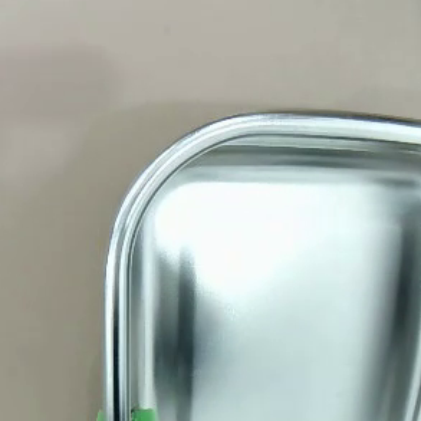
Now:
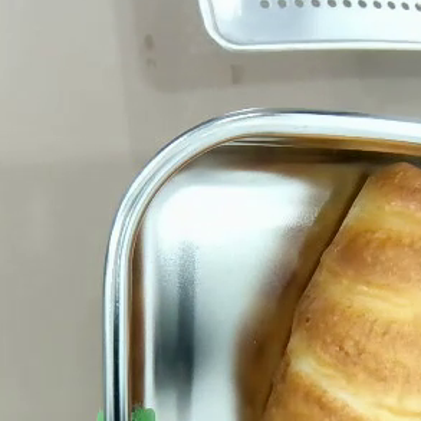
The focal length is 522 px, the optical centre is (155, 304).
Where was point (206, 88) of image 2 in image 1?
[419, 19]
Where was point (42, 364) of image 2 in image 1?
out of view
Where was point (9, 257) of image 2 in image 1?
[77, 374]
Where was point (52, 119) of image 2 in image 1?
[132, 87]
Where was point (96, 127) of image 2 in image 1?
[230, 97]
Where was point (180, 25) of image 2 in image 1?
out of view
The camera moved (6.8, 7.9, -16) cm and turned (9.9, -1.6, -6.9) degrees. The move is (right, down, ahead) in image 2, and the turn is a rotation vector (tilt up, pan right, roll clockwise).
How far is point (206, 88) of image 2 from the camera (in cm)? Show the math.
Match in image 1: (419, 19)
Lens distortion: too large to triangulate
Depth ~ 31.0 cm
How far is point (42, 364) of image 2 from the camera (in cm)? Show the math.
Match in image 1: out of view, so can't triangulate
Depth ~ 33.7 cm
